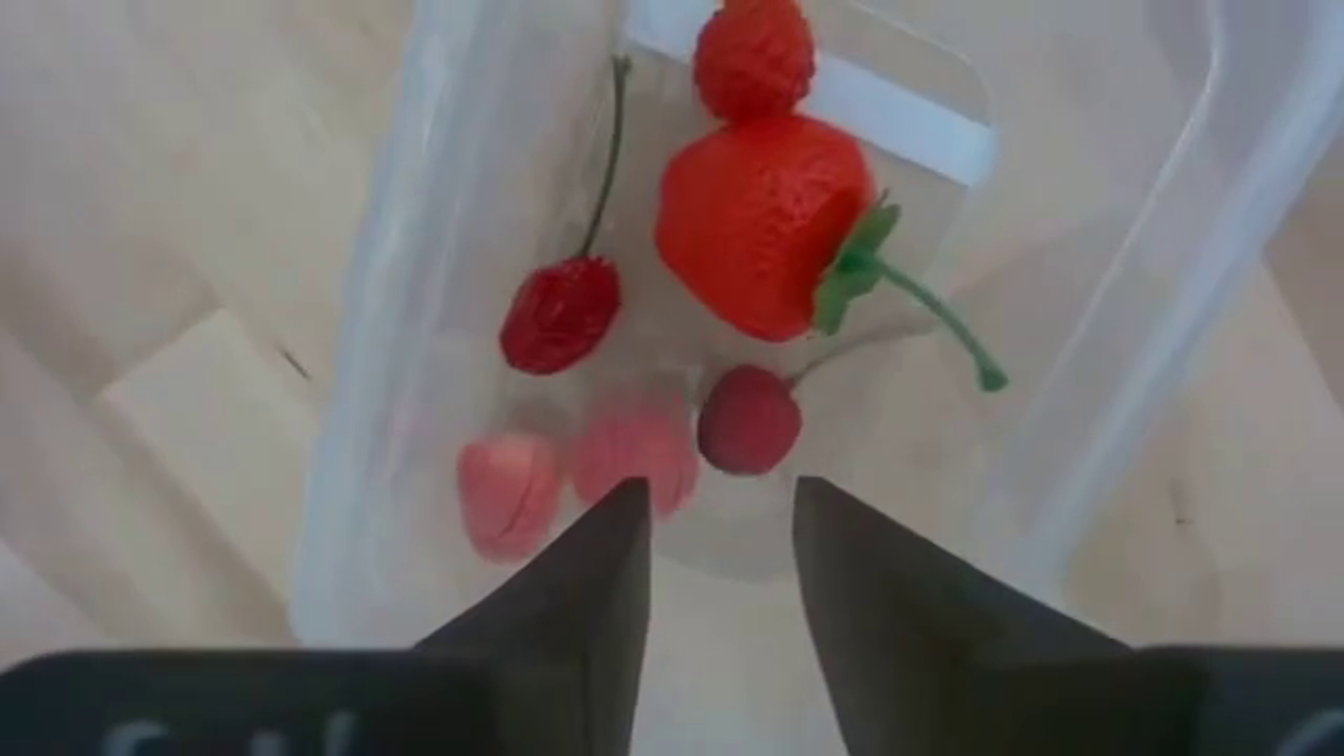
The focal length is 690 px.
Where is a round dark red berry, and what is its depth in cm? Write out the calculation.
Location: (748, 421)
Edges: (724, 472), (773, 374)
Size in pixels = sqrt((773 - 724)**2 + (472 - 374)**2) = 110 px
Real size ~ 2.5 cm
Depth = focal length * real size / size in pixels = 690 * 2.5 / 110 = 15.7 cm
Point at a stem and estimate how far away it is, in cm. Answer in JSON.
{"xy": [607, 173], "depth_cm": 14.8}
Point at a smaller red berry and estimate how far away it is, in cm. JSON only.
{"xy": [750, 55], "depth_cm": 12.2}
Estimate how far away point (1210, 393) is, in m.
0.165
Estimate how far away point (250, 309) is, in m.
0.159
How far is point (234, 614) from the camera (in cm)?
18.5
